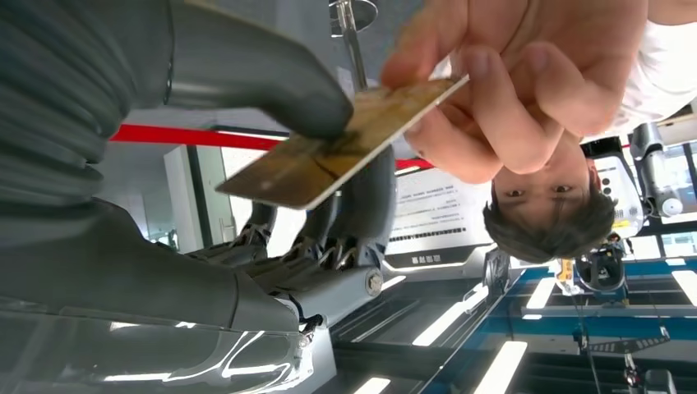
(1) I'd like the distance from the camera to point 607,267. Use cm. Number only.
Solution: 177.5
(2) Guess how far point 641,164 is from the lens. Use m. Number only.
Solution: 1.794
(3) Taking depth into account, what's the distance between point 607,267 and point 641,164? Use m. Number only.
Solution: 0.539
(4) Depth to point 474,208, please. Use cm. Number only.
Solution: 830.4
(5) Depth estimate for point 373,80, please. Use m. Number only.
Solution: 3.149
